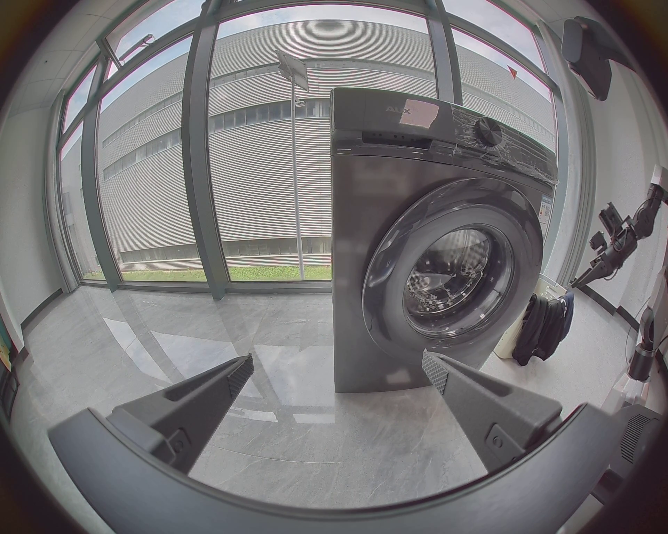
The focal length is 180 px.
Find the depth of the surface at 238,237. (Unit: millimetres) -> 1105 mm.
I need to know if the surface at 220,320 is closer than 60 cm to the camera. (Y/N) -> N.
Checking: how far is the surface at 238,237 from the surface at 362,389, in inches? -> 43.4 in.
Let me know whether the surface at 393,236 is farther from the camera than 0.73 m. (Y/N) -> N.
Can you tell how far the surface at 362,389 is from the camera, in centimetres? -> 55.2 cm.
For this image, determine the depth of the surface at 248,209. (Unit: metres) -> 1.029 m.
